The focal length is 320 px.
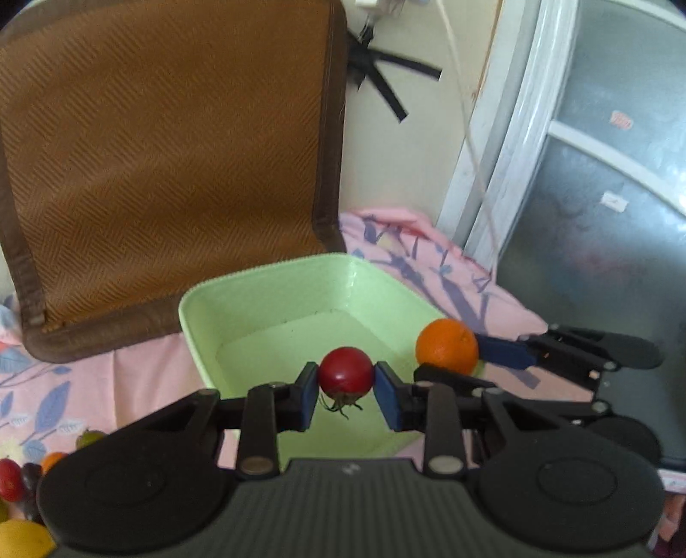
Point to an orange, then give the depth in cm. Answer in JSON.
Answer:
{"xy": [447, 345], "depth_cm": 18.3}

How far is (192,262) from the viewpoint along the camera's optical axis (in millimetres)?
297

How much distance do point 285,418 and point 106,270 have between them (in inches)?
10.66

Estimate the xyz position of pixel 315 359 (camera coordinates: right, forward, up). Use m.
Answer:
(-0.029, 0.257, -0.053)

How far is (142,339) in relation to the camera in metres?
0.229

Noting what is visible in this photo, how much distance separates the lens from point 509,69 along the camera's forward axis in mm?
365

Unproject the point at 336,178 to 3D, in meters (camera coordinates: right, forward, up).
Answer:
(-0.016, 0.355, 0.135)

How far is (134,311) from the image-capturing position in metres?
0.243

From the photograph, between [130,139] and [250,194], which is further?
[250,194]

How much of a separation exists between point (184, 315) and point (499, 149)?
0.509m

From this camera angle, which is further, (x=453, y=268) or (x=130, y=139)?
(x=453, y=268)

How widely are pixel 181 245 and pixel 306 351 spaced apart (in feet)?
0.546

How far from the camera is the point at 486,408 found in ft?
0.284

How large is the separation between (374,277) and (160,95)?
0.254 meters

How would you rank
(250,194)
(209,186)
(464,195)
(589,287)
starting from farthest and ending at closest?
1. (464,195)
2. (589,287)
3. (250,194)
4. (209,186)

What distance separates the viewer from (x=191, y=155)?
24.4 cm

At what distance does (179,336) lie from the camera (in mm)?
244

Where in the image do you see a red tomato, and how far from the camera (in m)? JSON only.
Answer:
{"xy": [345, 371], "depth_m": 0.136}

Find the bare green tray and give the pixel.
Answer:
(201, 343)

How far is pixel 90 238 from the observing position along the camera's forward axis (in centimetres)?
22.4

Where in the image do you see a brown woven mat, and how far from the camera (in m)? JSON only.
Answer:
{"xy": [163, 150], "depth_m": 0.226}
